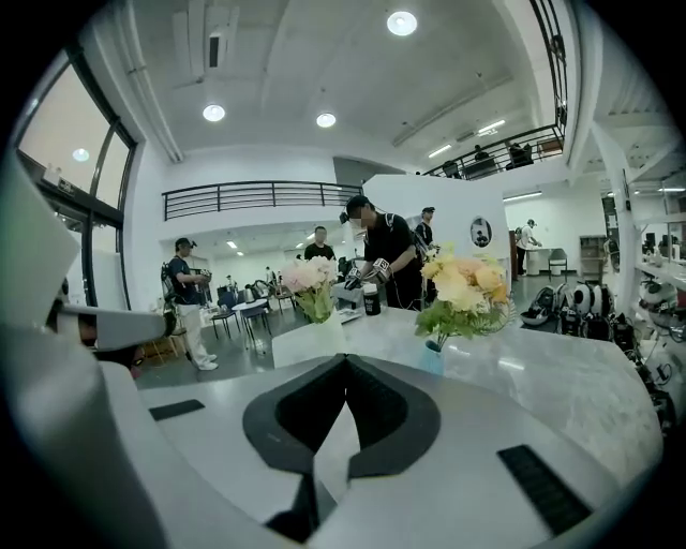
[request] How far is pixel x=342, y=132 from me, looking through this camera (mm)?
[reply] 4778
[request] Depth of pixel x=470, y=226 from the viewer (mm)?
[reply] 2750
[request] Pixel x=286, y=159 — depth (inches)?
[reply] 168.0
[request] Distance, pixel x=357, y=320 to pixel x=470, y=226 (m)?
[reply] 3.350
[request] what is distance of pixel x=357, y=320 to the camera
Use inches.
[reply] 31.6
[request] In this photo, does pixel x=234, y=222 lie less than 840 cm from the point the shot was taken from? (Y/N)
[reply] Y
